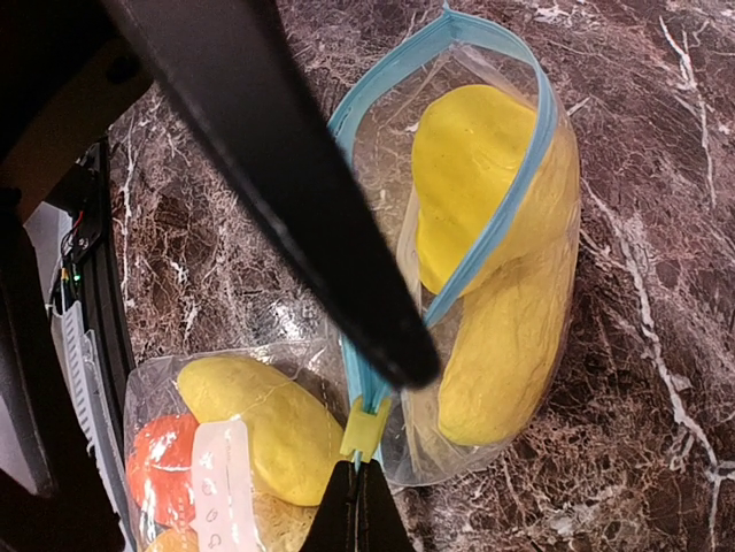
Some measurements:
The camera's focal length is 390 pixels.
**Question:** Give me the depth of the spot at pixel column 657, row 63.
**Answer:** Somewhere near 19.4 centimeters.

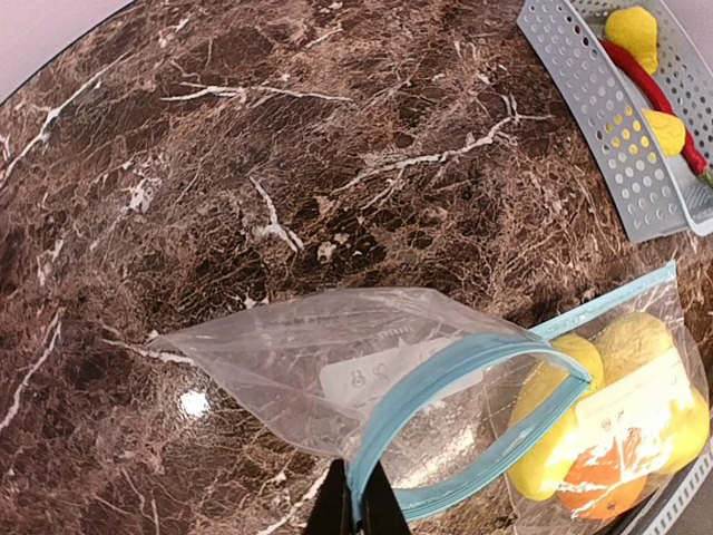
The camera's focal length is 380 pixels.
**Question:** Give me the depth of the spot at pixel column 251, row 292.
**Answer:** Somewhere near 26.7 centimeters.

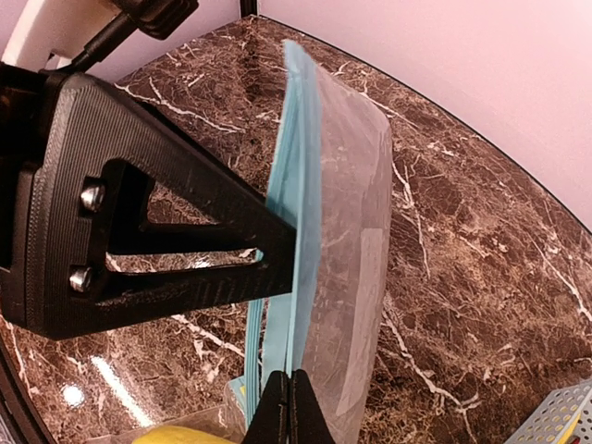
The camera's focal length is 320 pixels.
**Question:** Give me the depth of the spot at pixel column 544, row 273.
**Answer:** Somewhere near 32.8 centimeters.

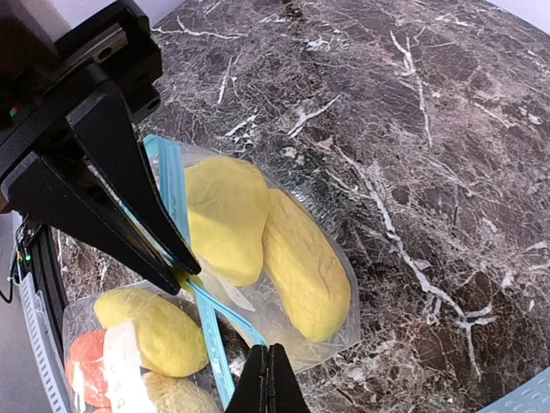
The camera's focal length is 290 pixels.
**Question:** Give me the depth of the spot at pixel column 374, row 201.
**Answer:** Somewhere near 23.2 centimeters.

